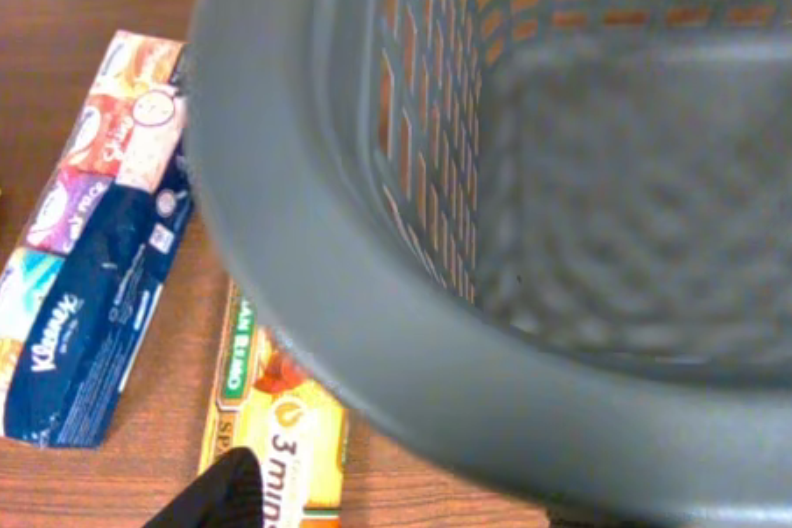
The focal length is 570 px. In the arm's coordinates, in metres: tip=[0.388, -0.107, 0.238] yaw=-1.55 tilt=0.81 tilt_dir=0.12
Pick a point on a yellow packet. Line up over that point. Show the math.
Yellow packet: at (277, 469)
Going straight down, the gripper lands at: (421, 478)
Offset right in the image ≈ -0.098 m
Offset up in the image ≈ 0.005 m
Image right, in the arm's axes = (cos(yaw), sin(yaw)) = (cos(-1.55), sin(-1.55)) = (0.021, -1.000)
Image up, in the arm's axes = (-sin(yaw), cos(yaw)) = (1.000, 0.021)
Move = offset right × image right + offset up × image up = -0.098 × (0.021, -1.000) + 0.005 × (1.000, 0.021) = (0.003, 0.098) m
New position = tip + move = (0.388, -0.107) + (0.003, 0.098) = (0.391, -0.009) m
Length of the move = √(0.003² + 0.098²) = 0.098 m
Lined up before moving (within 0.02 m)? 0.098 ≥ 0.02, so no
